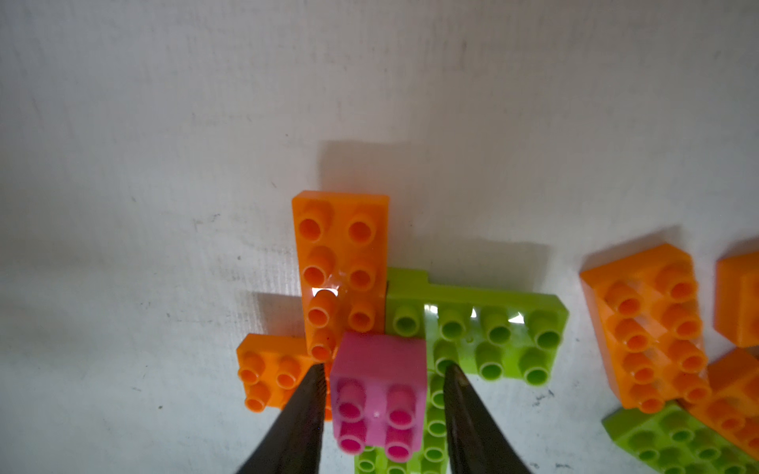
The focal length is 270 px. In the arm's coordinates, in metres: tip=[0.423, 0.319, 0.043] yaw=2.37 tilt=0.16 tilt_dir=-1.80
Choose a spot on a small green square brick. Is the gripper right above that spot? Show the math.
Small green square brick: pixel (496, 331)
Spot straight below the gripper: (383, 385)
Gap right in the picture ≈ 0.041 m
Gap up in the picture ≈ 0.017 m
Picture right, in the arm's axes = (cos(yaw), sin(yaw)) = (cos(2.37), sin(2.37)) = (-0.717, 0.697)
Picture up, in the arm's axes = (-sin(yaw), cos(yaw)) = (-0.697, -0.717)
Move = gap right · picture right + gap up · picture up = 0.041 · (-0.717, 0.697) + 0.017 · (-0.697, -0.717) = (-0.041, 0.016) m
Goal = tip + move = (0.423, 0.319) + (-0.041, 0.016) = (0.382, 0.335) m
Length of the move = √((-0.041)² + 0.016²) = 0.044 m
Lined up (within 0.02 m)? 0.044 ≥ 0.02, so no
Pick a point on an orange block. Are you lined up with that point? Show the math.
Orange block: pixel (639, 290)
Spot straight below the gripper: (383, 385)
Gap right in the picture ≈ 0.096 m
Gap up in the picture ≈ 0.028 m
Picture right, in the arm's axes = (cos(yaw), sin(yaw)) = (cos(2.37), sin(2.37)) = (-0.717, 0.697)
Picture up, in the arm's axes = (-sin(yaw), cos(yaw)) = (-0.697, -0.717)
Move = gap right · picture right + gap up · picture up = 0.096 · (-0.717, 0.697) + 0.028 · (-0.697, -0.717) = (-0.088, 0.047) m
Goal = tip + move = (0.423, 0.319) + (-0.088, 0.047) = (0.335, 0.366) m
Length of the move = √((-0.088)² + 0.047²) = 0.100 m
Lined up (within 0.02 m)? 0.100 ≥ 0.02, so no
